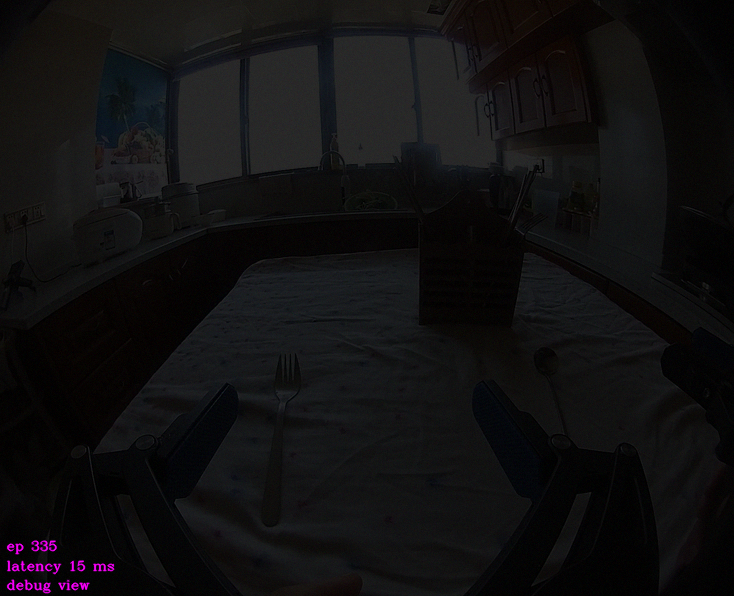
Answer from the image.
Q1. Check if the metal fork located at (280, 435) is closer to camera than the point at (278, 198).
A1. Yes.

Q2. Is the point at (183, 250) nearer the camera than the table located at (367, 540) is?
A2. No.

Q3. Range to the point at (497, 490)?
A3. 14.8 cm.

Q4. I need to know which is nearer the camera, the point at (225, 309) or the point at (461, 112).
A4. The point at (225, 309).

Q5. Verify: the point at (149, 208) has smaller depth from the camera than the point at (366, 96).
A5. Yes.

